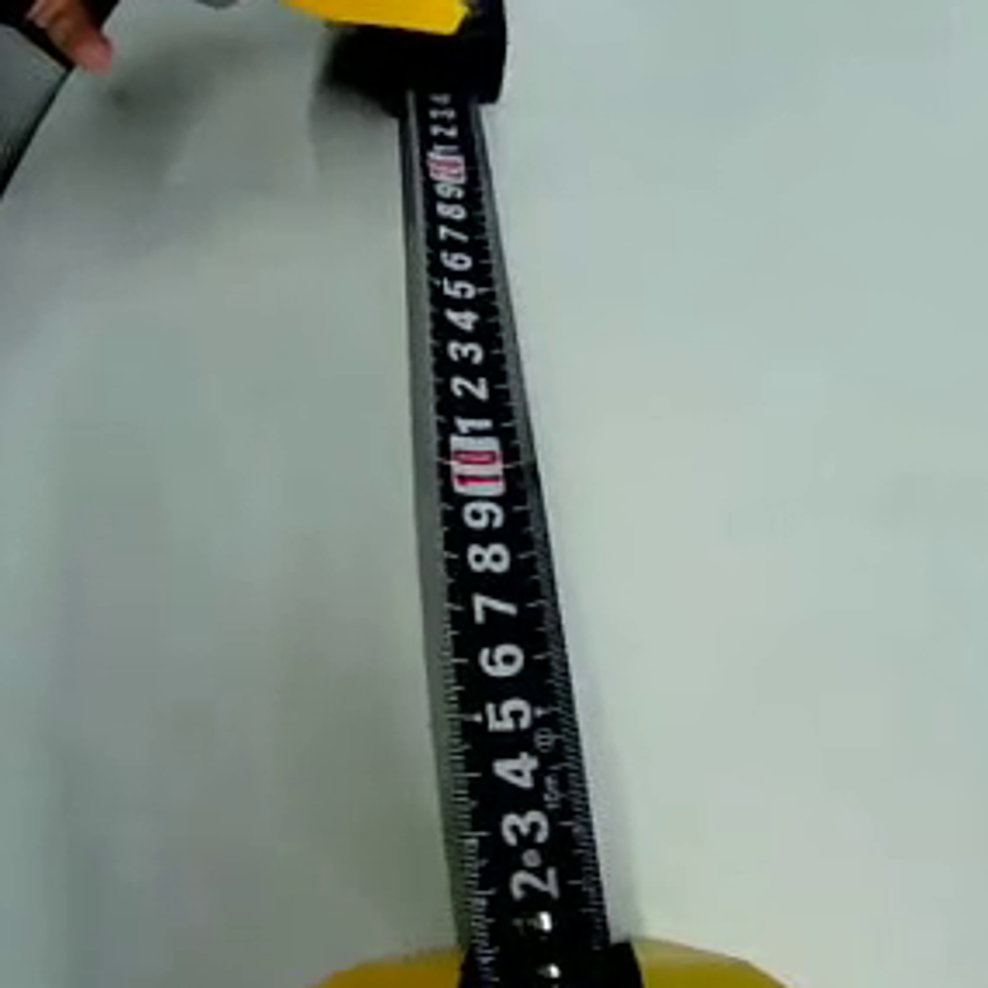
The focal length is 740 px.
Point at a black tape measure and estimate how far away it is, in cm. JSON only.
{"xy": [518, 806], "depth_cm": 11.9}
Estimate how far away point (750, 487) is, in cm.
15.6
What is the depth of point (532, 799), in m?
0.120
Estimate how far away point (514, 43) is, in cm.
21.7
